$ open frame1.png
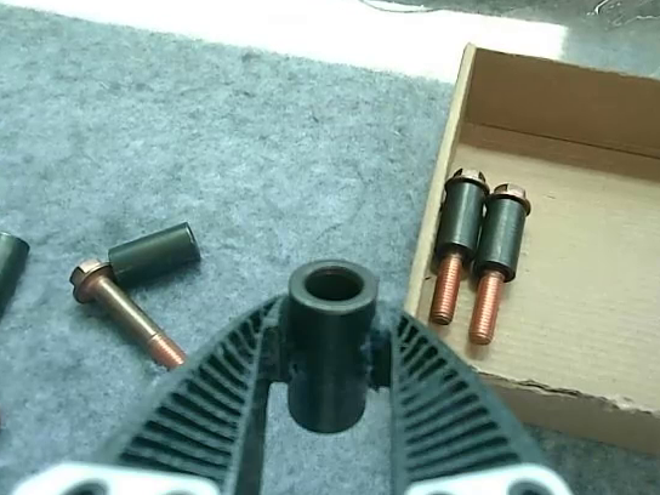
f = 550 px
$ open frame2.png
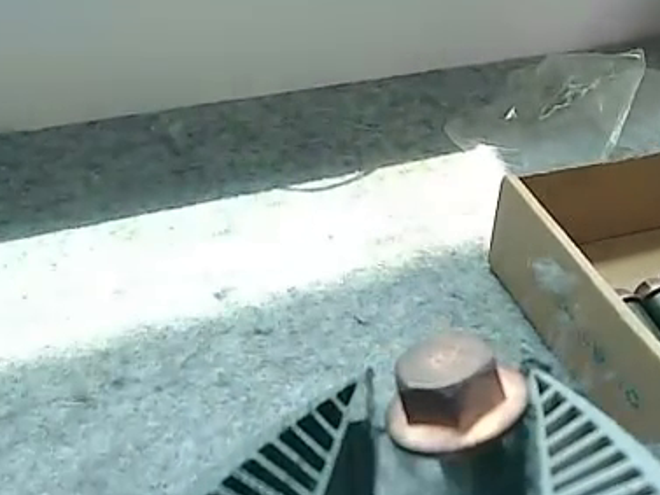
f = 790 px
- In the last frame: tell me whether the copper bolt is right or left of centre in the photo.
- Right.
